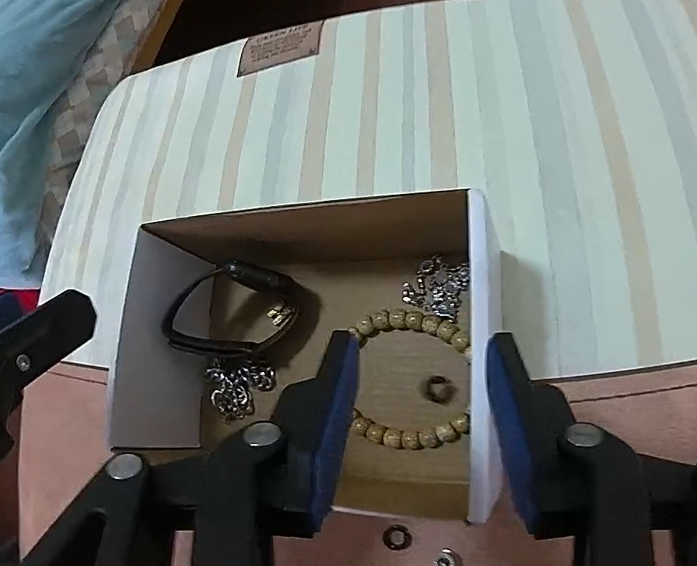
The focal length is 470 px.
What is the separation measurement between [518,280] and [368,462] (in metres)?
0.117

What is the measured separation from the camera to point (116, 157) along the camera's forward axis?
37.8 cm

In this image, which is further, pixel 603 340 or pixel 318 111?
pixel 318 111

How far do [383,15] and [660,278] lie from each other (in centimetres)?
25.6

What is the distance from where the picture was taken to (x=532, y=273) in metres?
0.214

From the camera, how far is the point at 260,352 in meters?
0.260

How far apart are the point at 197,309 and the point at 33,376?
148mm

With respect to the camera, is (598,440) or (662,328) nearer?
(598,440)

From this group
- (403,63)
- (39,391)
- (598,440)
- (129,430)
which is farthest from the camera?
(39,391)

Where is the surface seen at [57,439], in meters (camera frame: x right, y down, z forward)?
(-0.248, 0.137, 0.322)

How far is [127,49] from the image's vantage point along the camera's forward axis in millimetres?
512

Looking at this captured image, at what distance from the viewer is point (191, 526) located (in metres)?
0.072

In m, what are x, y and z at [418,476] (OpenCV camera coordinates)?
(0.031, 0.094, 0.210)

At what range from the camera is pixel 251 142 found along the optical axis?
311mm

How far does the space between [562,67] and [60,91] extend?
1.681 feet

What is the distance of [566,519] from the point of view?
0.060 m

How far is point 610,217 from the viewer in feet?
0.668

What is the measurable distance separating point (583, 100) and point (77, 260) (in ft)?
1.330

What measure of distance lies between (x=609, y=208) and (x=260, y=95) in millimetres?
251

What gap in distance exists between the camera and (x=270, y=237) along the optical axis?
0.225 meters

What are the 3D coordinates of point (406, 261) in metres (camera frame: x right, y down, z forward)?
(0.030, -0.011, 0.238)

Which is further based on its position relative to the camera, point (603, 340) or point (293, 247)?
point (293, 247)

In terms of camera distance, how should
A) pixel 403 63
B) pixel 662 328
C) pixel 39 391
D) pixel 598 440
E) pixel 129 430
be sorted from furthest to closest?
pixel 39 391, pixel 403 63, pixel 129 430, pixel 662 328, pixel 598 440
